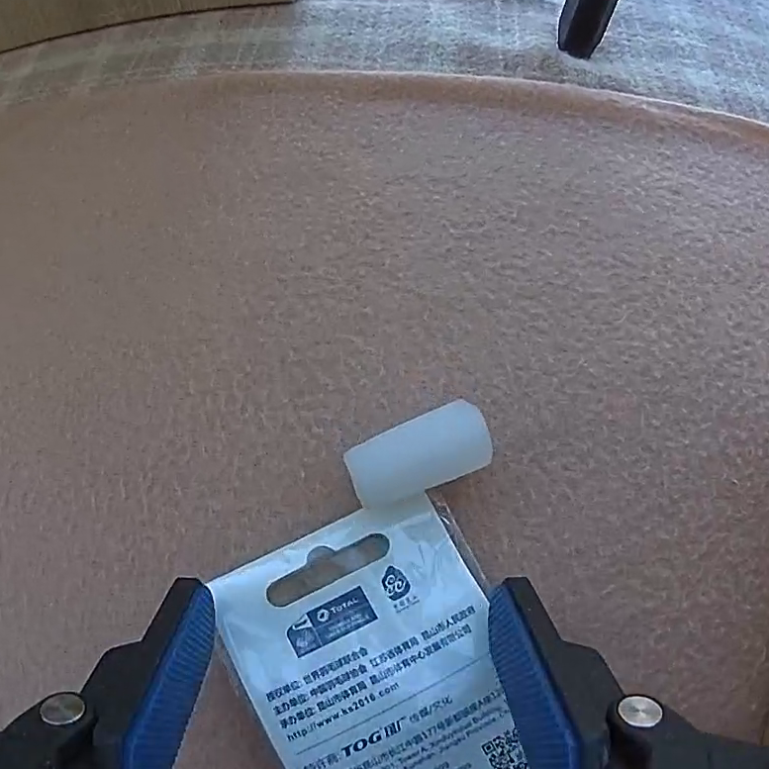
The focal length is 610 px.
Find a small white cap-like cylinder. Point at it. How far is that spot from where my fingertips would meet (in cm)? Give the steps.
Where the fingertips would meet: at (354, 602), depth ~ 12.9 cm
Small white cap-like cylinder: at (420, 455), depth ~ 12.9 cm
Forward = object depth - fingertip depth = 12.9 - 12.9 = 0.0 cm
Right of the fingertips ~ 1.4 cm
Down from the fingertips ~ -3.2 cm
Straight-line distance = sqrt(forward**2 + right**2 + down**2) = sqrt(0.0**2 + 1.4**2 + (-3.2)**2) = 3.5 cm
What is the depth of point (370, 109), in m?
0.174
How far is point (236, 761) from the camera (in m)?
0.126
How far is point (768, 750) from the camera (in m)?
0.066
